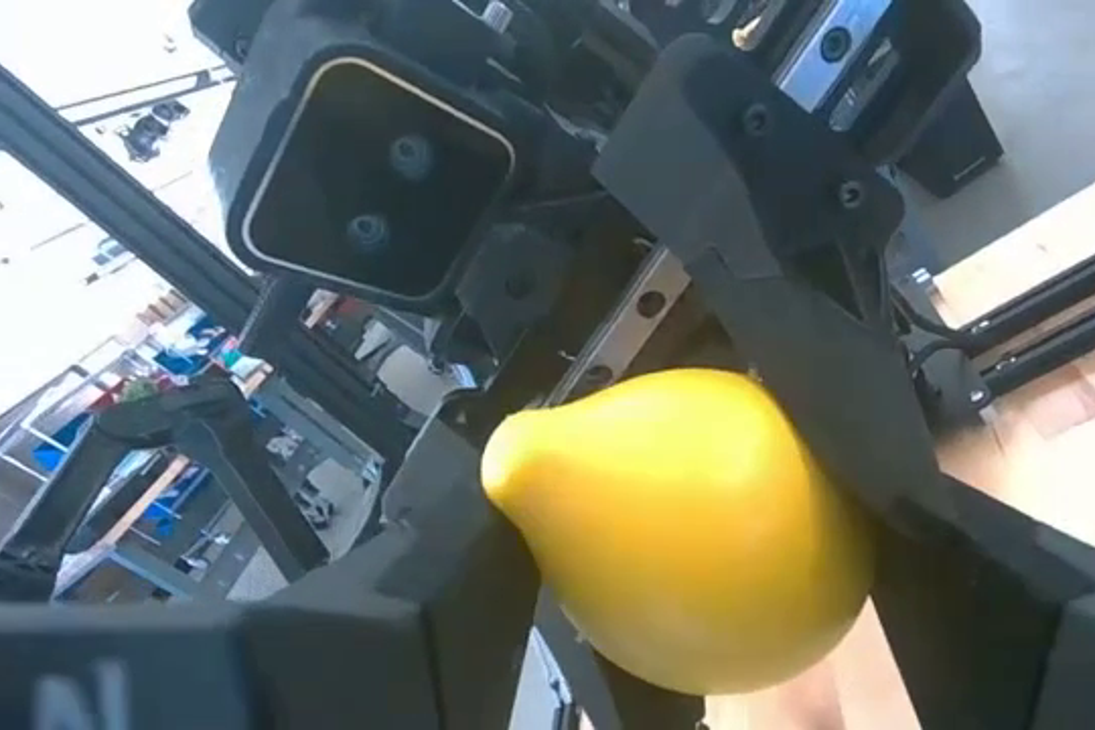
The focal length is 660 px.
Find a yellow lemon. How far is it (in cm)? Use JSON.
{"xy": [694, 534], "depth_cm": 8.1}
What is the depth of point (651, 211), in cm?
11.1
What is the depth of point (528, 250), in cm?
14.6
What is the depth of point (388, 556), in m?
0.066
